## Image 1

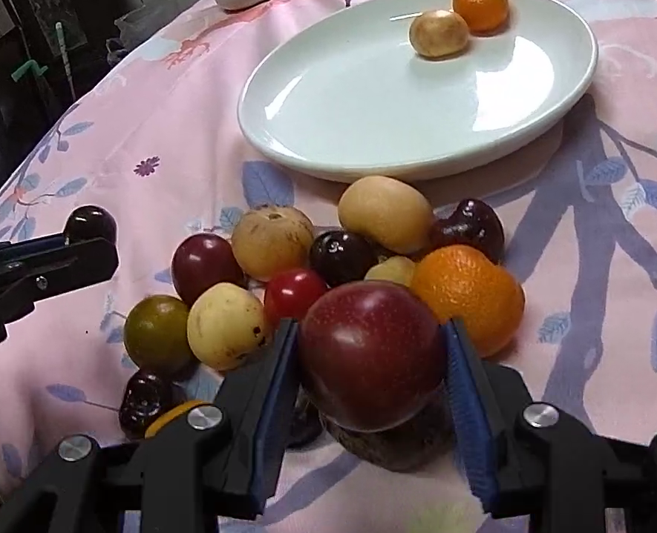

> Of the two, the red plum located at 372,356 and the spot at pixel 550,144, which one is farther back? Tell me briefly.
Farther: the spot at pixel 550,144
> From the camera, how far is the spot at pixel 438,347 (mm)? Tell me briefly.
Close to 110 mm.
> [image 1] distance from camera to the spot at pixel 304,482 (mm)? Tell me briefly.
Approximately 165 mm.
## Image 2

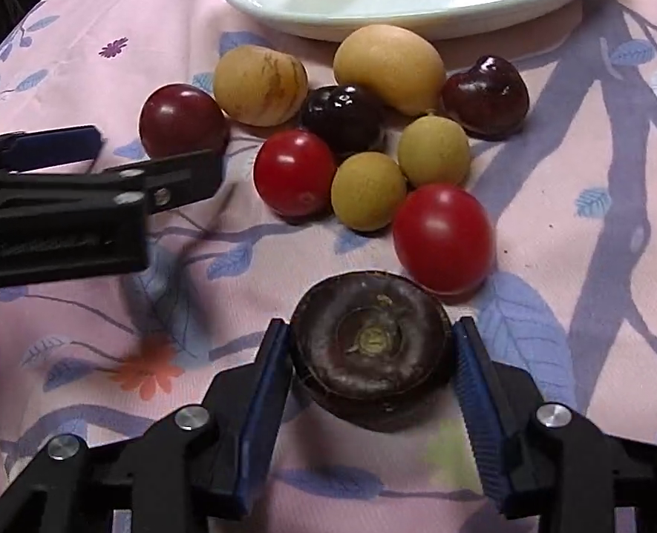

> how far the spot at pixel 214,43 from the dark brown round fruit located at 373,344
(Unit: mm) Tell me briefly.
Around 223 mm.
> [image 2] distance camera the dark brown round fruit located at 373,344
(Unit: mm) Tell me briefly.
110 mm or so.
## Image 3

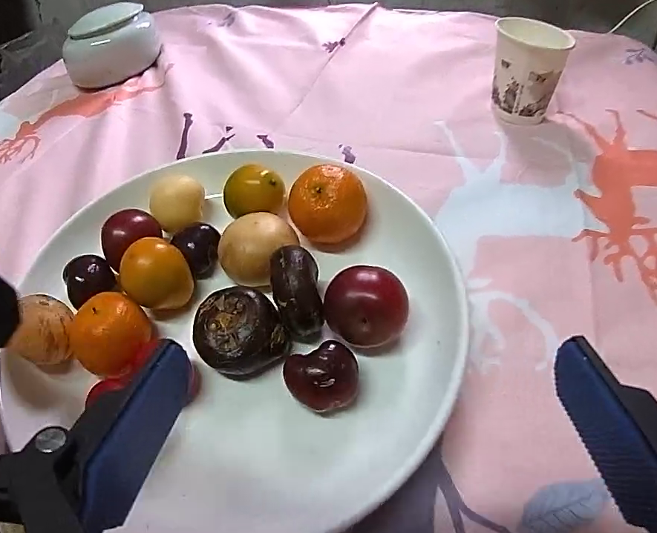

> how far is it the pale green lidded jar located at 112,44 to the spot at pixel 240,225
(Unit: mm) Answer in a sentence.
The distance is about 395 mm.
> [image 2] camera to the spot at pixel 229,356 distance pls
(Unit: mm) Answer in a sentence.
That's 147 mm.
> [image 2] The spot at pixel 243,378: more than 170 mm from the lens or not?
no
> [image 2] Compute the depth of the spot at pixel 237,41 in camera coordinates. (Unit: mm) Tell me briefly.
247 mm or so.
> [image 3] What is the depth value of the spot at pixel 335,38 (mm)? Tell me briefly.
515 mm.
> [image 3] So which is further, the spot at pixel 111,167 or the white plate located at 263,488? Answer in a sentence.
It's the spot at pixel 111,167.
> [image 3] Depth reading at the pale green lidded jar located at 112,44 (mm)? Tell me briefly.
Roughly 469 mm.
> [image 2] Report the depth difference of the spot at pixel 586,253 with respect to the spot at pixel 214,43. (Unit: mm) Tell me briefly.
-119 mm, approximately.
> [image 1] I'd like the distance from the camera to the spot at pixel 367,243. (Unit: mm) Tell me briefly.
Approximately 204 mm.
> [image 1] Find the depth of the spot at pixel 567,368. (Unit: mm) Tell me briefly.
Maybe 157 mm.
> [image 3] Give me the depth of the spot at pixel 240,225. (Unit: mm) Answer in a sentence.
I'd say 251 mm.
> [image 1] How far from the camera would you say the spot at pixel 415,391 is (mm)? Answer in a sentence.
The depth is 105 mm.
